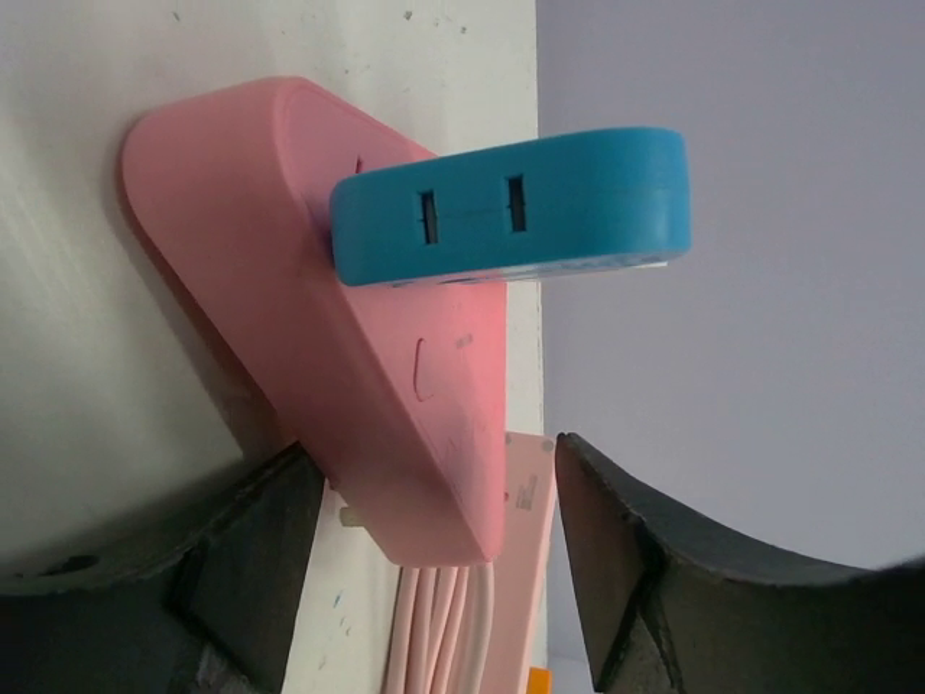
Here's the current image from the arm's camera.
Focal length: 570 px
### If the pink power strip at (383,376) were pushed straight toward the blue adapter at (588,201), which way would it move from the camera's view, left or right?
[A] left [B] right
B

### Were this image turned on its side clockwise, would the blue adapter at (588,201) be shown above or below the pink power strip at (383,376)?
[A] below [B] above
A

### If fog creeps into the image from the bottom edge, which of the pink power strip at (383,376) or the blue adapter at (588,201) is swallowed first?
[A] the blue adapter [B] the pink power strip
B

